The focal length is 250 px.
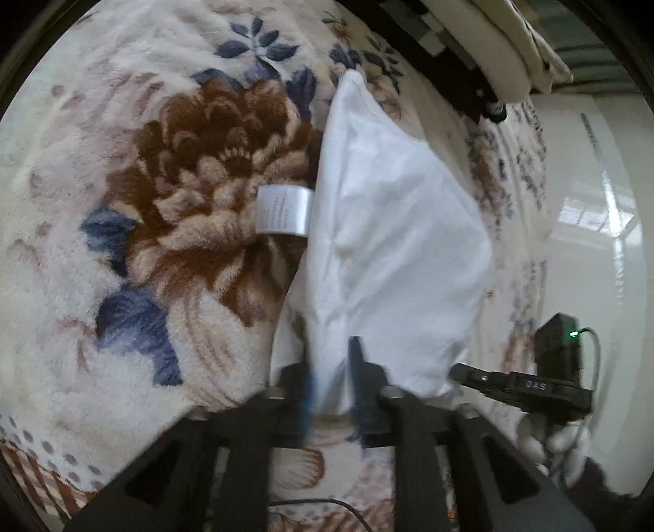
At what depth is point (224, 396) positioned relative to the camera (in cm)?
12.6

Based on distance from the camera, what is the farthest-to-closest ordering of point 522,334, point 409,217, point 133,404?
1. point 522,334
2. point 409,217
3. point 133,404

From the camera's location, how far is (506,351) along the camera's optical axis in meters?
0.397

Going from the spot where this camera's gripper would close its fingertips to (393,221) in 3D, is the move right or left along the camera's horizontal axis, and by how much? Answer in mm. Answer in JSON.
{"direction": "right", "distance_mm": 41}

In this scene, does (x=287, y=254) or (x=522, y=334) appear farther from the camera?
(x=522, y=334)

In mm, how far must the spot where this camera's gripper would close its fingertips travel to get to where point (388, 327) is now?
53

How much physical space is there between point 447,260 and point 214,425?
190 millimetres

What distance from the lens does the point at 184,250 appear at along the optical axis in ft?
0.372

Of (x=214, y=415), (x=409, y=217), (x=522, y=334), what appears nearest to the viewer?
(x=214, y=415)

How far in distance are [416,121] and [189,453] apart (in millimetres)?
304

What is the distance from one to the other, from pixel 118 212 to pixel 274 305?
105 millimetres

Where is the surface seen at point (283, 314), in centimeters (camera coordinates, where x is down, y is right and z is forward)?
(2.2, -2.6, 14.2)

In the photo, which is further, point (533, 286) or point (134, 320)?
point (533, 286)

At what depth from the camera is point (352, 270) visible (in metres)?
0.139

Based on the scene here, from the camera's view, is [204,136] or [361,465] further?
[361,465]

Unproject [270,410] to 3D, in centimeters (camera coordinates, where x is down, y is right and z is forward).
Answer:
(4.2, -1.8, 7.0)

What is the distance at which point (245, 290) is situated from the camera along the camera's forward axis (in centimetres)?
13.4

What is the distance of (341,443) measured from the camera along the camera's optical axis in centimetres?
17.6

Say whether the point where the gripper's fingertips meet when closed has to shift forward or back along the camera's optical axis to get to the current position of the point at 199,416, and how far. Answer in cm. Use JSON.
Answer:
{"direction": "back", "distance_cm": 6.8}

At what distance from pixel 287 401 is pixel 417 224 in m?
0.139

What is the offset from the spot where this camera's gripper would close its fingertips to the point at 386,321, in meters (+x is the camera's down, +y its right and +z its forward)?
(-0.004, 0.039, 0.033)

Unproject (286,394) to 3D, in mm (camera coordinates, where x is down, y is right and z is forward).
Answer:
(41, -15, 80)

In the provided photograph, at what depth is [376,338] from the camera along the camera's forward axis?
159 mm

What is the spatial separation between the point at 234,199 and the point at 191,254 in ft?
0.125

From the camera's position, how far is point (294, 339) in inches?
5.45

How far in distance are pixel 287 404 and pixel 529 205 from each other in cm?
63.1

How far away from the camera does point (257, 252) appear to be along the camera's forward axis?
0.452 ft
